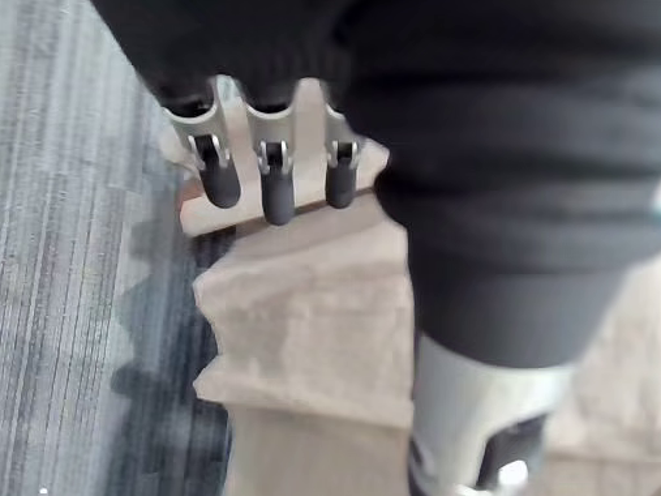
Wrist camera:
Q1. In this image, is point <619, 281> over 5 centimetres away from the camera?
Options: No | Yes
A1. Yes

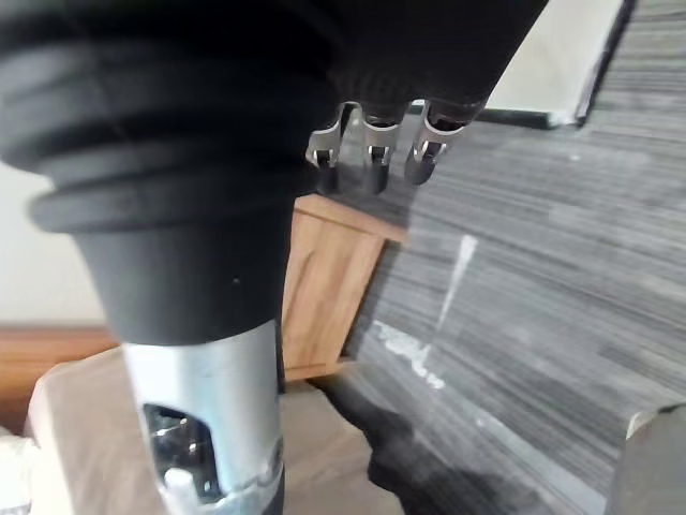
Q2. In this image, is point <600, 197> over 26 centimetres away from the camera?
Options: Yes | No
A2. Yes

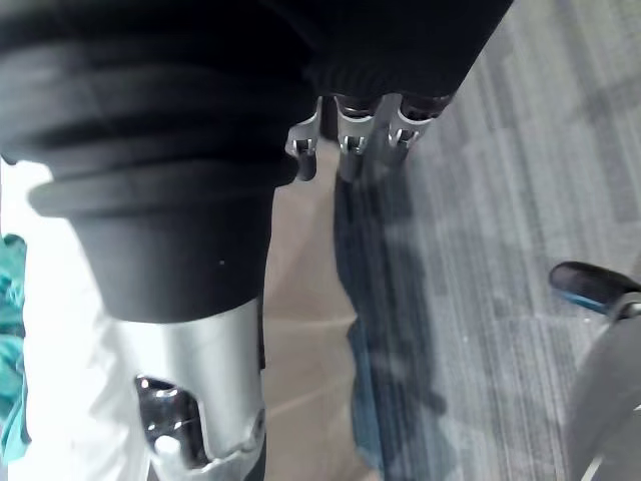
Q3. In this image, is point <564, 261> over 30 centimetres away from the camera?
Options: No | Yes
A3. Yes

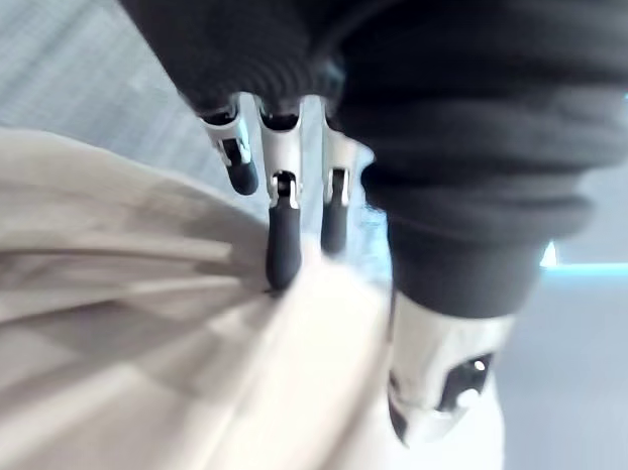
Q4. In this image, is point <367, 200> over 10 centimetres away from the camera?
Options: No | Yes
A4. No

